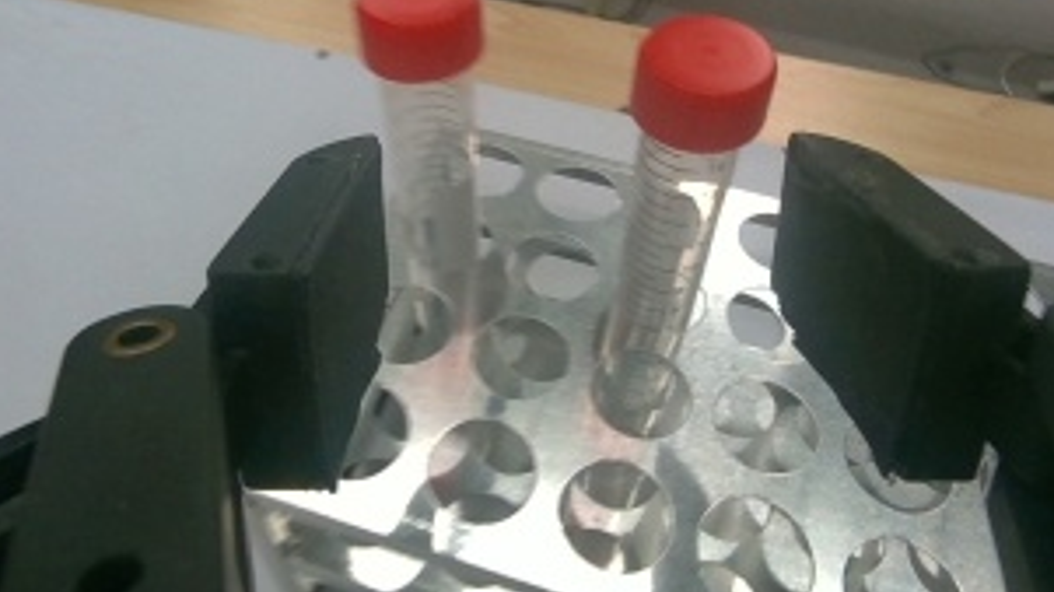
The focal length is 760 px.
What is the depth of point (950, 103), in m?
0.37
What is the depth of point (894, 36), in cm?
170.2
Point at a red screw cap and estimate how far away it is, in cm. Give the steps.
Position in the image: (418, 8)
Endpoints: (360, 29), (479, 18)
Size in the image = √((479 − 360)² + (29 − 18)²) = 120 px
Real size ≈ 1.9 cm
Distance = focal length × real size / size in the image = 760 × 1.9 / 120 = 12.0 cm
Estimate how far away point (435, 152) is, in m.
0.14
